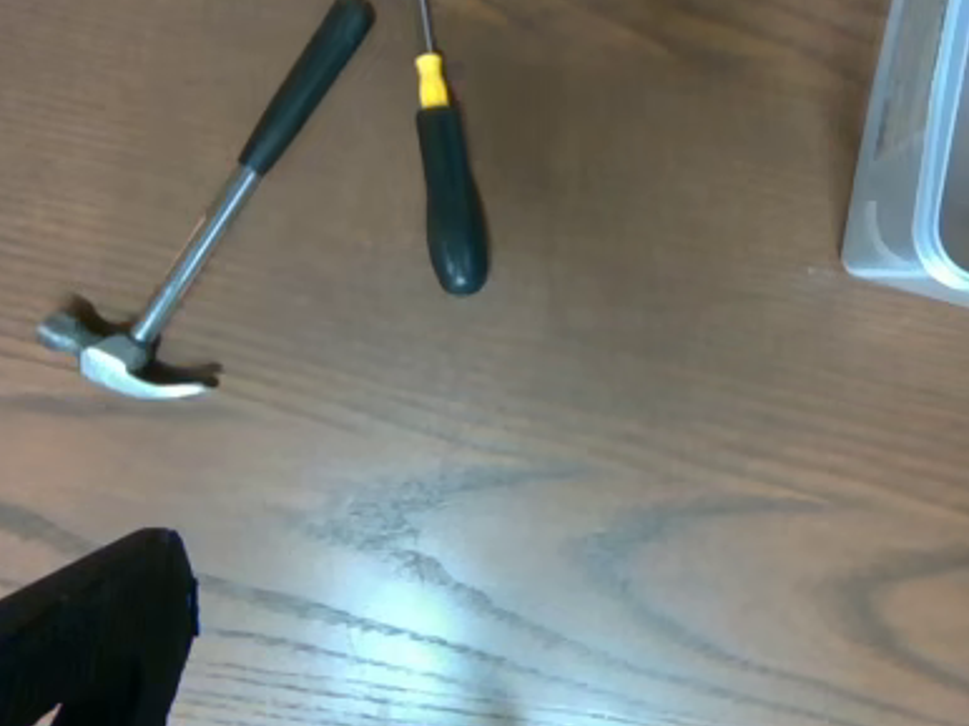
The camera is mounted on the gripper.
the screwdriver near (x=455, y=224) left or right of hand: Left.
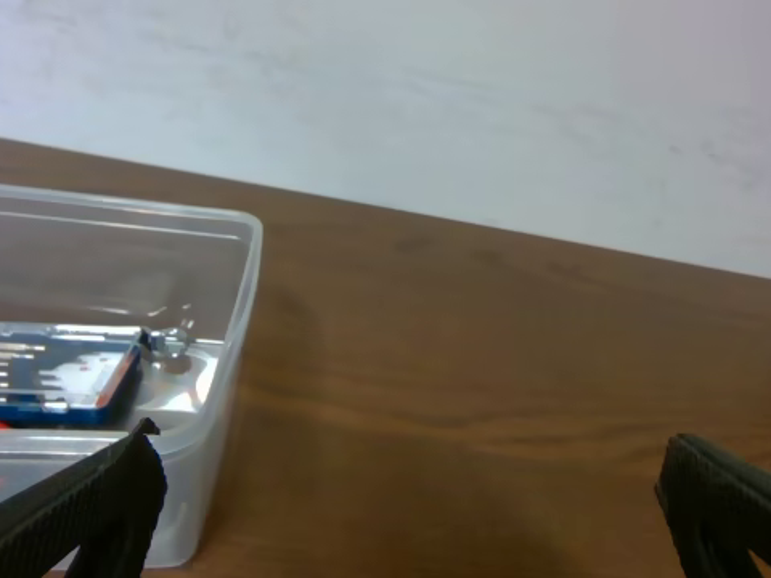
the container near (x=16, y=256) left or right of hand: Left.
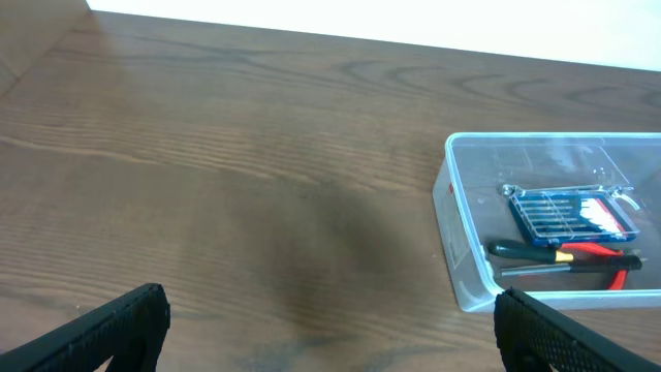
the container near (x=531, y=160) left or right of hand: Right.
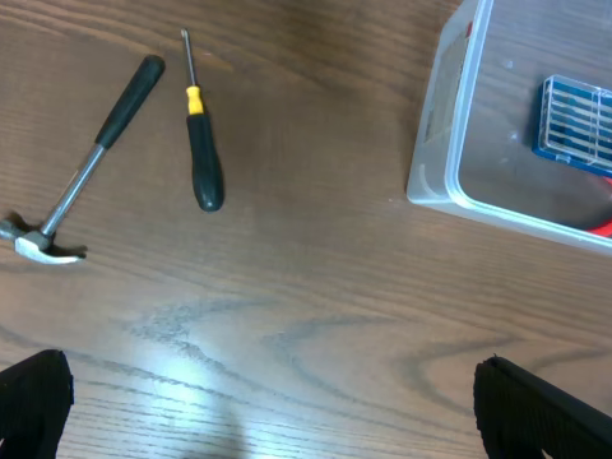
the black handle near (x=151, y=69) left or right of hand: Left.
